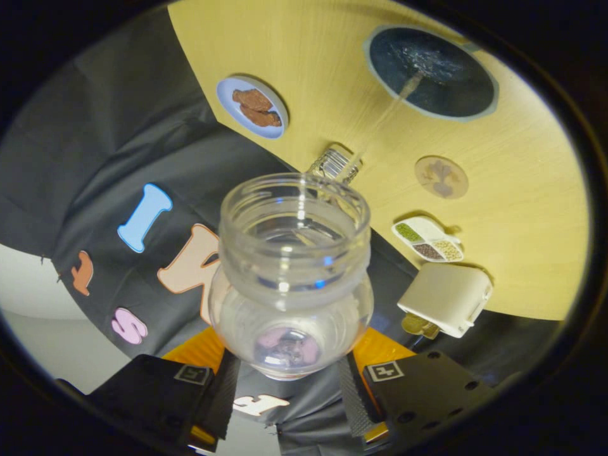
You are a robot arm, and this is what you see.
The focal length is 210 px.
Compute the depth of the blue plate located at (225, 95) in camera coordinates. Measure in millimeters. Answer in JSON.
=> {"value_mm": 327}
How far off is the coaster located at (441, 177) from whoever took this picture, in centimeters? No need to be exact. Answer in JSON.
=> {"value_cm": 25}
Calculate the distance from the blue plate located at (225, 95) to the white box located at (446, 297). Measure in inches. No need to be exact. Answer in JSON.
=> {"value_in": 26}
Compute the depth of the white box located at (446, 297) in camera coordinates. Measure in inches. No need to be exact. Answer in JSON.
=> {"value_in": 13}
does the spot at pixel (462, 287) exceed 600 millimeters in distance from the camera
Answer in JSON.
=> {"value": false}
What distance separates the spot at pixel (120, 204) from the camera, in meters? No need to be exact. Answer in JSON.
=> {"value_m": 0.62}
